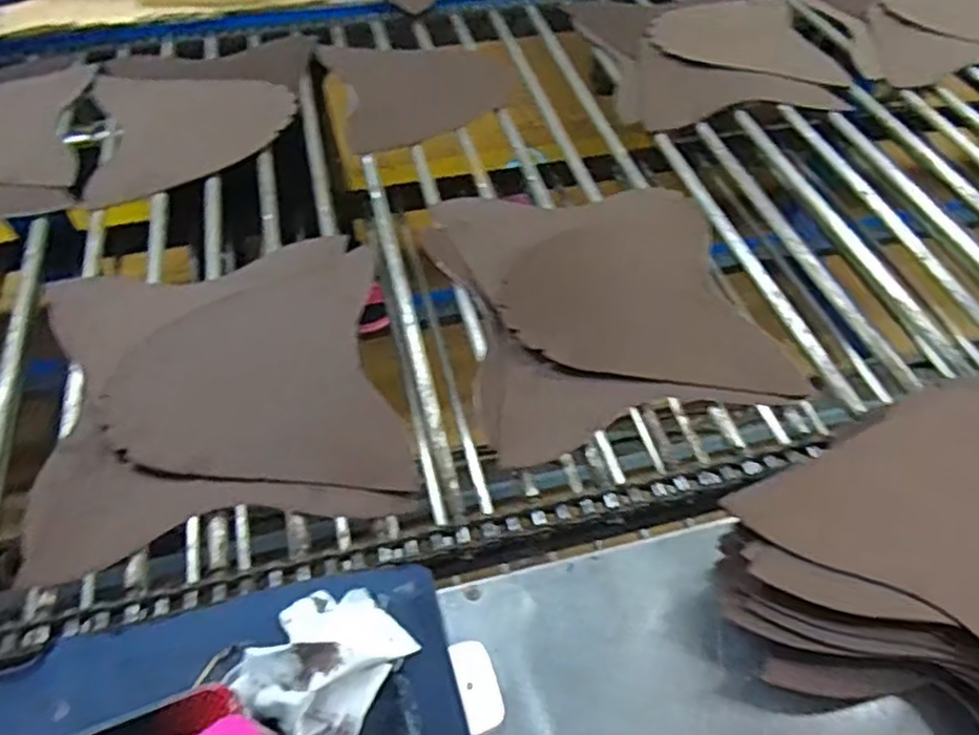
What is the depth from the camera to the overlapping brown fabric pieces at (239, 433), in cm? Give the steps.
Edge pixels: (20, 529), (414, 450)
True span parallel to the image plane ≈ 33.8 cm
Span in pixels = √((414 - 20)² + (529 - 450)²) = 402 px
Focal length ≈ 720 px
Depth = focal length × true span / span in pixels = 720 × 33.8 / 402 = 60.5 cm
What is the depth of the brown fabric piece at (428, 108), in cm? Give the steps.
Edge pixels: (321, 63), (510, 65)
True span parallel to the image plane ≈ 24.2 cm
Span in pixels = √((510 - 321)² + (65 - 63)²) = 189 px
Depth = focal length × true span / span in pixels = 720 × 24.2 / 189 = 92.2 cm
